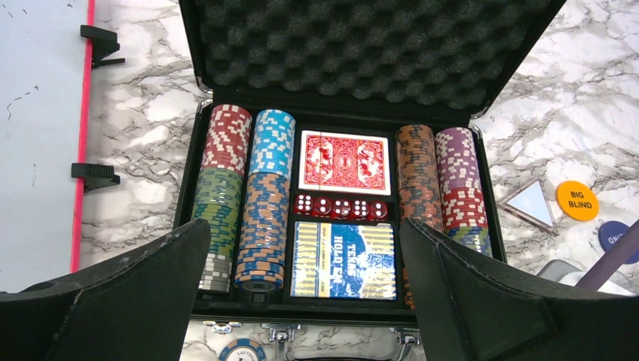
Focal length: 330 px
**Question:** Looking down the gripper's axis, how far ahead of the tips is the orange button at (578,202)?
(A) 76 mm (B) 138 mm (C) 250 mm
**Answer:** B

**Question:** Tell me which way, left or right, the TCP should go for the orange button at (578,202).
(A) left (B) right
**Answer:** B

